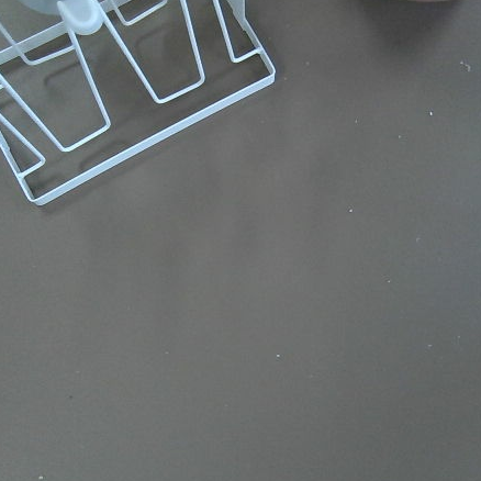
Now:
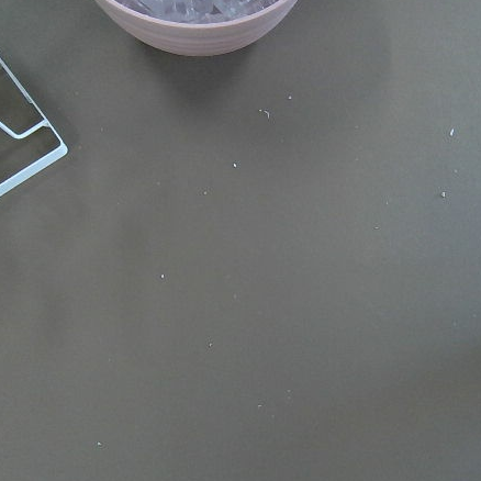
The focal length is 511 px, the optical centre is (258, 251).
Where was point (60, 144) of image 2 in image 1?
[270, 73]
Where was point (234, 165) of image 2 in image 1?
[430, 113]
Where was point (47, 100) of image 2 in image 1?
[260, 29]
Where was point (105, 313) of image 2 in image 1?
[295, 237]
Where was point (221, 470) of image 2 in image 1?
[386, 398]
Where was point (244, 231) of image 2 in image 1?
[433, 179]
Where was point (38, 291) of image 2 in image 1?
[236, 208]
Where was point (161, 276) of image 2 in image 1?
[349, 210]
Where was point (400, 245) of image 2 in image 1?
out of view
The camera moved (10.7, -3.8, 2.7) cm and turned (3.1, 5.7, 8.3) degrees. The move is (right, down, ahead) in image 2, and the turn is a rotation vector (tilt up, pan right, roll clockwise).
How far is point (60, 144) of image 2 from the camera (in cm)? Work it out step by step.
Same point in image 1: (270, 73)
Lens distortion: small
Without the rotation = (270, 73) rotated by (-3.1, -5.7, -8.3) degrees = (196, 106)
Shift in x = 196 - 60 = 136 px
Pixels from centre = 196 - 258 = -62 px
Depth = (focal length · move right - pixels from centre · move ahead) / shift = (511 · 10.7 - (-62) · 2.7) / 136 = (5467.7 - (-167.4)) / 136 = 5635.1 / 136 = 41.4 cm
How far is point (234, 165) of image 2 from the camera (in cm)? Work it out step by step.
Same point in image 1: (430, 113)
Lens distortion: small
Without the rotation = (430, 113) rotated by (-3.1, -5.7, -8.3) degrees = (355, 127)
Shift in x = 355 - 234 = 121 px
Pixels from centre = 355 - 258 = 97 px
Depth = (focal length · move right - pixels from centre · move ahead) / shift = (511 · 10.7 - 97 · 2.7) / 121 = (5467.7 - 261.9) / 121 = 5205.8 / 121 = 43.0 cm
